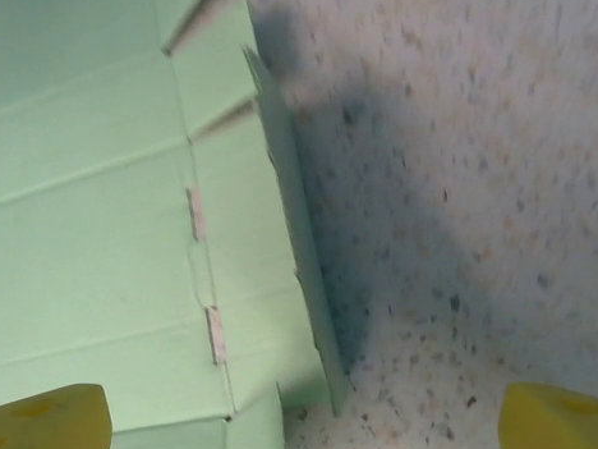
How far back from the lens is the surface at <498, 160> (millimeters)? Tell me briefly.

160 mm.

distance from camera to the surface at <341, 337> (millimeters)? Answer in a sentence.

That's 164 mm.

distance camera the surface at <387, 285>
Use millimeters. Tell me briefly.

Around 163 mm.

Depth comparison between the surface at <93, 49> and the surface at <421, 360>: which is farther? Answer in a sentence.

The surface at <93, 49> is further away.

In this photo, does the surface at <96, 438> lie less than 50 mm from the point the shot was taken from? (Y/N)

N

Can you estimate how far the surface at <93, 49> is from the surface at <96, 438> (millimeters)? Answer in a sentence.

It's about 176 mm.

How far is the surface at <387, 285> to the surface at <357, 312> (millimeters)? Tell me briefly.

About 13 mm, straight-line.

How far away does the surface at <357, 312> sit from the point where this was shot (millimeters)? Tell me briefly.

Around 164 mm.

